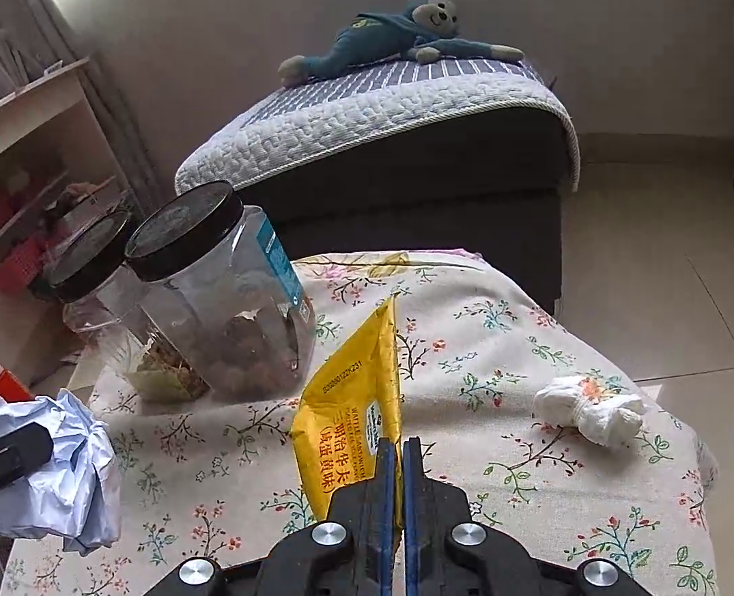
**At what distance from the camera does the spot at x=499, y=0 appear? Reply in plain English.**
Relative to the camera, the spot at x=499, y=0 sits at a depth of 32.0 in.

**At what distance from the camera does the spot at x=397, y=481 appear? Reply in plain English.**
Relative to the camera, the spot at x=397, y=481 sits at a depth of 4.0 in.

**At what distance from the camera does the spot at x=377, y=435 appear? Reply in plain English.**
Relative to the camera, the spot at x=377, y=435 sits at a depth of 5.9 in.

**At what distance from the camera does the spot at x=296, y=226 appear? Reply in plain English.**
Relative to the camera, the spot at x=296, y=226 sits at a depth of 24.0 in.

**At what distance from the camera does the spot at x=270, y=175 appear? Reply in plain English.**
Relative to the camera, the spot at x=270, y=175 sits at a depth of 21.1 in.

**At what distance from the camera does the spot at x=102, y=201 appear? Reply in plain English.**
Relative to the camera, the spot at x=102, y=201 sits at a depth of 42.0 in.

